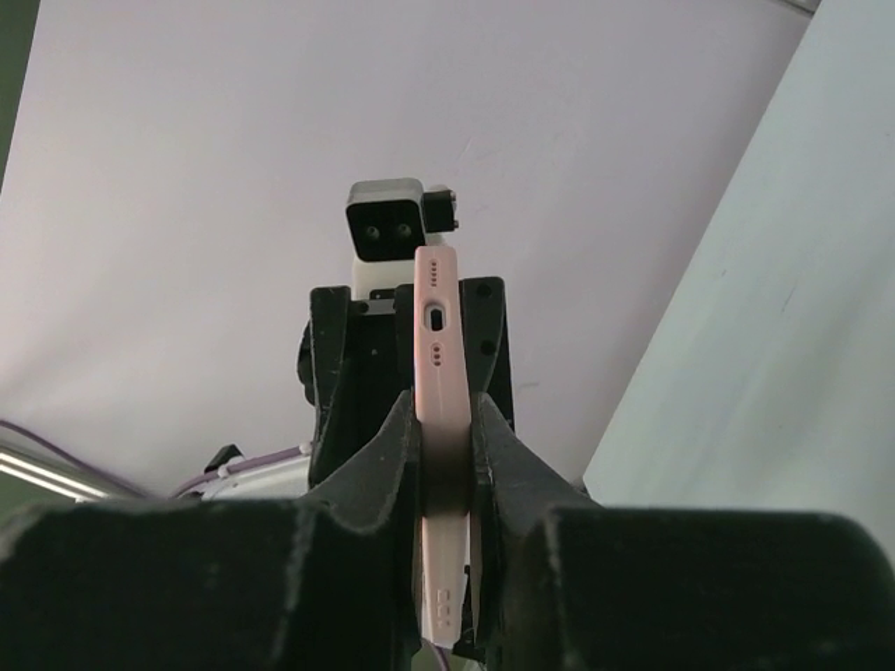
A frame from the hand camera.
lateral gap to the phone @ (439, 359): 0.2 cm left
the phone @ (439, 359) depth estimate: 13.0 cm
